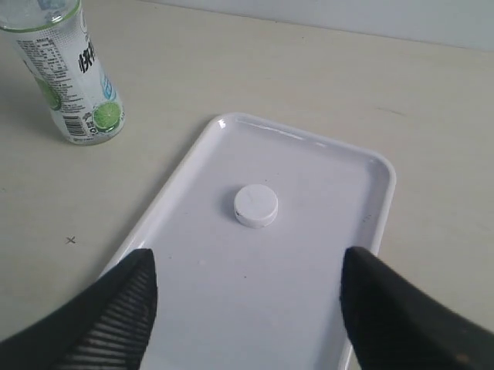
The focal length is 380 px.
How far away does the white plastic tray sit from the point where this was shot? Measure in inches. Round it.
Roughly 12 inches.
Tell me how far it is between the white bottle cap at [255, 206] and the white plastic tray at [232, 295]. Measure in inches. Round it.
Roughly 3 inches.
